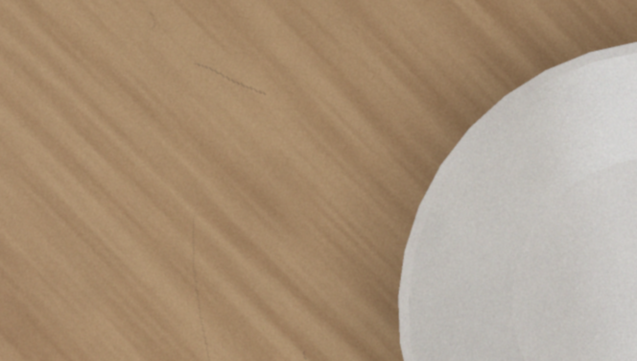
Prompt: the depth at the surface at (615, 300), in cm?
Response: 42.4 centimetres

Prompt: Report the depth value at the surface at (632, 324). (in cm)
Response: 42.4 centimetres

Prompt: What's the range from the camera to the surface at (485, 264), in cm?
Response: 42.2 centimetres

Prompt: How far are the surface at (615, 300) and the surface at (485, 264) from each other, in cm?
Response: 4.2 centimetres

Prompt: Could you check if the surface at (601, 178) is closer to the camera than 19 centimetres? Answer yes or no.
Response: no

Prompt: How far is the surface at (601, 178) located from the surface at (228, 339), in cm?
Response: 12.6 centimetres

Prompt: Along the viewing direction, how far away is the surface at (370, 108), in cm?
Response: 43.1 centimetres

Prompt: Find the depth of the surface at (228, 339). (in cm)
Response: 43.8 centimetres

